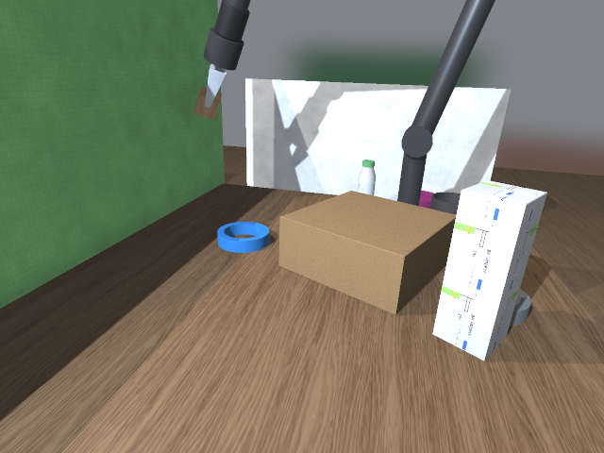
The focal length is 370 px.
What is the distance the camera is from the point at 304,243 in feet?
1.964

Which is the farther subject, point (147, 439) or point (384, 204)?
point (384, 204)

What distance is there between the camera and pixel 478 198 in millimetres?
404

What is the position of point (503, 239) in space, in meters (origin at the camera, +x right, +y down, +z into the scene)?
(0.214, 0.014, 0.395)

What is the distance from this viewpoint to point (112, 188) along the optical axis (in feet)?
2.252

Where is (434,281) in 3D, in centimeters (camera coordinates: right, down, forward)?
(22.1, 9.2, 62.0)

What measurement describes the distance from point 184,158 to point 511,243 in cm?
75.4

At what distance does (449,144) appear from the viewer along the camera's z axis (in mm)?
1189

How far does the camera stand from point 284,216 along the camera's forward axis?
0.617 metres

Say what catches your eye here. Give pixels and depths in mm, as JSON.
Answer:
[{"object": "box", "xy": [367, 246], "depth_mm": 524}, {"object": "block", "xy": [202, 107], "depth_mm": 875}]

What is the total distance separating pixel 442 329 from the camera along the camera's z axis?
47.5cm

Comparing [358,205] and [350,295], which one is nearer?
[350,295]

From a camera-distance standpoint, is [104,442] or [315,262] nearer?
[104,442]

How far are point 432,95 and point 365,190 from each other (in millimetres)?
277

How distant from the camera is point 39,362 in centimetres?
41.4

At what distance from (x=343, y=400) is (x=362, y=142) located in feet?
3.273

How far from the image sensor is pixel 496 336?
45.2 centimetres

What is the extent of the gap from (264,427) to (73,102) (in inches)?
21.68
